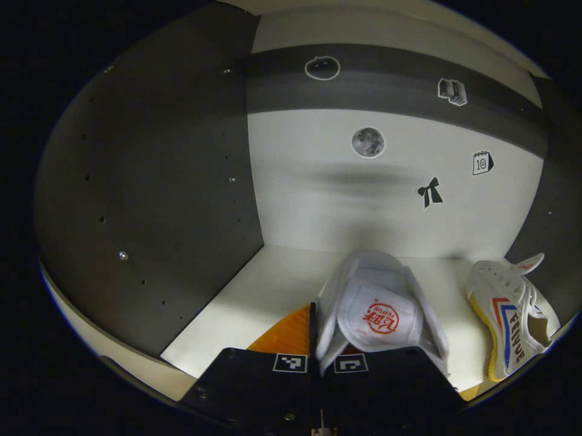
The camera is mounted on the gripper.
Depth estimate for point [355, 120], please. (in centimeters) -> 24.2 centimeters
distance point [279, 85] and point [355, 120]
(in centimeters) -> 14.1 centimeters
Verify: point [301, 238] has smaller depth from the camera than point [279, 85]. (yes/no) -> no
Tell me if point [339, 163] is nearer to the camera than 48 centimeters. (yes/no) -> yes
